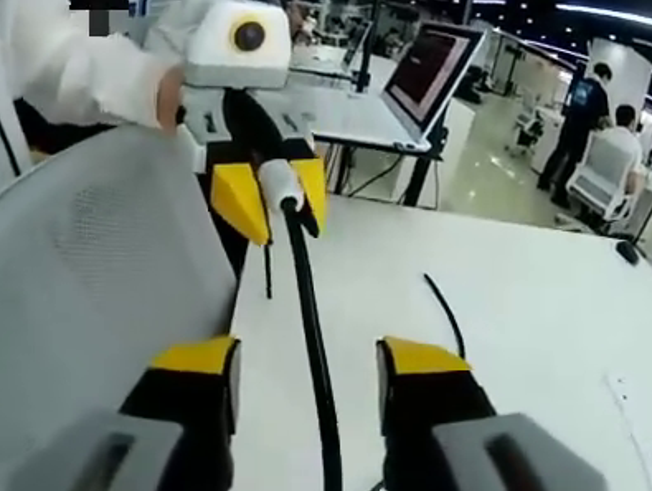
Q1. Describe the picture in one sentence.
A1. A gripper with yellow-tipped jaws is seen near a white table, with a second yellow-tipped gripper holding a black cable by its white end, and people at desks in a large room behind.

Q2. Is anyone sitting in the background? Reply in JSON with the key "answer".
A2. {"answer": "yes"}

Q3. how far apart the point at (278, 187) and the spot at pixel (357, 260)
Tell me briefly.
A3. 39.4 centimetres

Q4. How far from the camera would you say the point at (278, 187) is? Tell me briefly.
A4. 16.2 centimetres.

